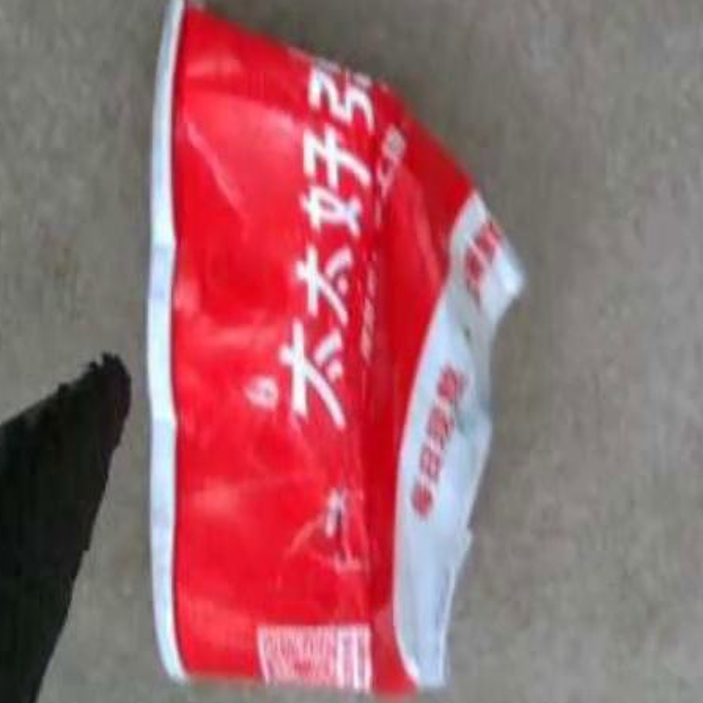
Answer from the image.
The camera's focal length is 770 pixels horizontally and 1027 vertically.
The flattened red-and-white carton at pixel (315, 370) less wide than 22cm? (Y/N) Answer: Y
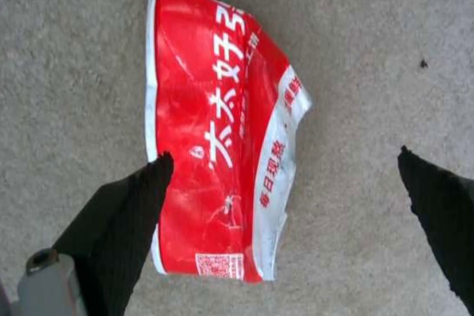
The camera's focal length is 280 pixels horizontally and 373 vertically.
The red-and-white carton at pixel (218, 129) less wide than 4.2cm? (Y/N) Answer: N
